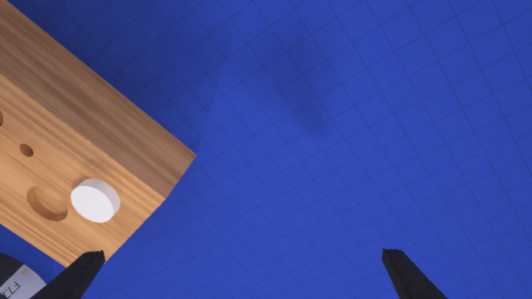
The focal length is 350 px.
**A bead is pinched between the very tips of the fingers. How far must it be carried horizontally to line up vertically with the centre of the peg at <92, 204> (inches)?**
3.2 inches.

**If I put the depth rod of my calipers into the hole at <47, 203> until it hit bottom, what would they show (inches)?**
0.2 inches.

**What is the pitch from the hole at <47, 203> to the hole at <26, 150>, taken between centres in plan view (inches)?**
1.2 inches.

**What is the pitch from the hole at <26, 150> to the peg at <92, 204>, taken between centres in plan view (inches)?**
1.5 inches.

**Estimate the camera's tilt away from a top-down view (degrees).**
31 deg.

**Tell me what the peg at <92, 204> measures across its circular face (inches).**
0.8 inches.

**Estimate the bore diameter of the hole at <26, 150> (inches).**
0.3 inches.

